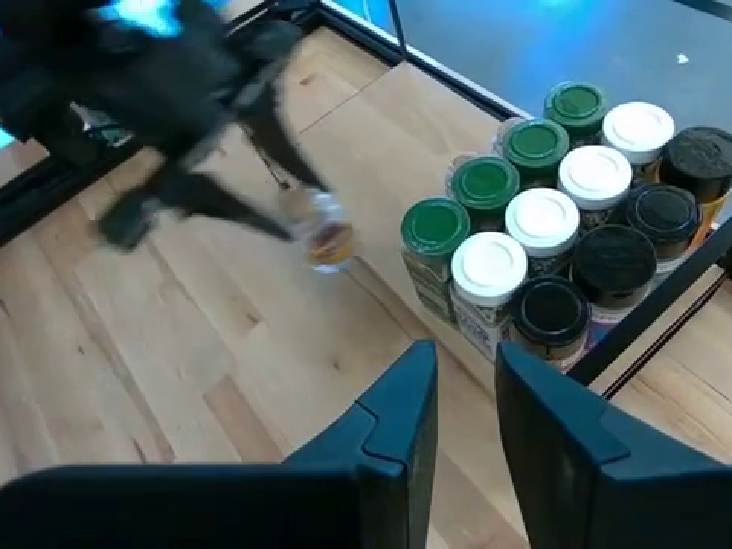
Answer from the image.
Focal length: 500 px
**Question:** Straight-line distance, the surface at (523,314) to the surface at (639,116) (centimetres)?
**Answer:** 16.4 centimeters

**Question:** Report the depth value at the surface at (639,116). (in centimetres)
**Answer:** 31.0 centimeters

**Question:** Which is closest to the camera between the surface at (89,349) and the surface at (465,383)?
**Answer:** the surface at (465,383)

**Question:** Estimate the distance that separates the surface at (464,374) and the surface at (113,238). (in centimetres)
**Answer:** 27.6 centimeters

